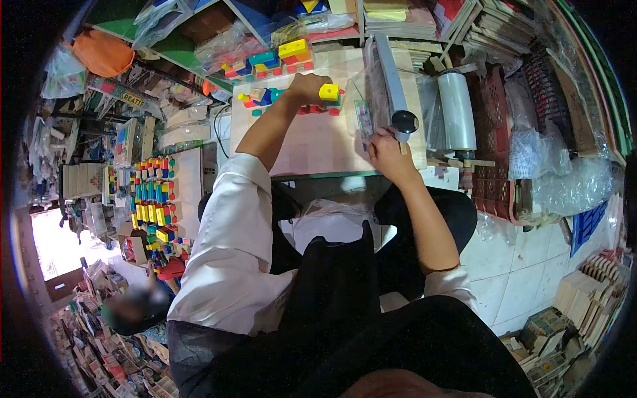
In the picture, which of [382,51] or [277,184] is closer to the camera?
[382,51]

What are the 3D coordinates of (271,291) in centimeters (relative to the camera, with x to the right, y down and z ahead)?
(-5.8, 9.4, 19.2)

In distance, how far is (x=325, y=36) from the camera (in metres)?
0.468

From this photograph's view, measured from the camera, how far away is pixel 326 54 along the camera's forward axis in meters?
0.531

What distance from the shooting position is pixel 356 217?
2.851ft

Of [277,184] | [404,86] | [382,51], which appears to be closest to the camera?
[382,51]

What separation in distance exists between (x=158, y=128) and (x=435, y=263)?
148.6cm

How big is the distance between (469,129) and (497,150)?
180 mm

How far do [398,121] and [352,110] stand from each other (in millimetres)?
251

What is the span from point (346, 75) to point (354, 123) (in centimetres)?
16.6

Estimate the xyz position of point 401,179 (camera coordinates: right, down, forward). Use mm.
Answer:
(135, -40, 353)

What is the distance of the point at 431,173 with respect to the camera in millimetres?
800

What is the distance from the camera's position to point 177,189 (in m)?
0.780

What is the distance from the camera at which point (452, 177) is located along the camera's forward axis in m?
0.788

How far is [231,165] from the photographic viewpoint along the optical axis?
26.2cm

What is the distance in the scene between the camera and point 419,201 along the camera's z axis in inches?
13.65

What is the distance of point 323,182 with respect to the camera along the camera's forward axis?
35.12 inches

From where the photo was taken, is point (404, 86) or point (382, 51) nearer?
point (382, 51)

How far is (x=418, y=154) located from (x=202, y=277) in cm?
54.6

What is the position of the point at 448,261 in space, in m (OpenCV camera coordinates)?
(0.227, 0.112, 0.324)

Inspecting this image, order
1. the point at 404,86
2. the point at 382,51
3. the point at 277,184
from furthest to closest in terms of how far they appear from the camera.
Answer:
the point at 277,184 → the point at 404,86 → the point at 382,51

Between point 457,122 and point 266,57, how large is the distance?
0.647 meters
